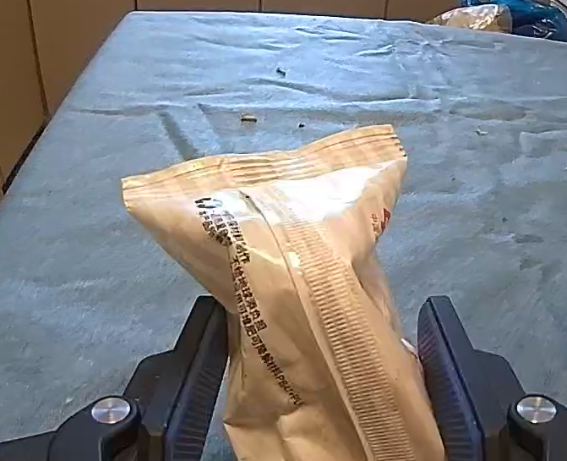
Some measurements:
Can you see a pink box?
No
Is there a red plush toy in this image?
No
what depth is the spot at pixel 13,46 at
Roughly 1296 millimeters.
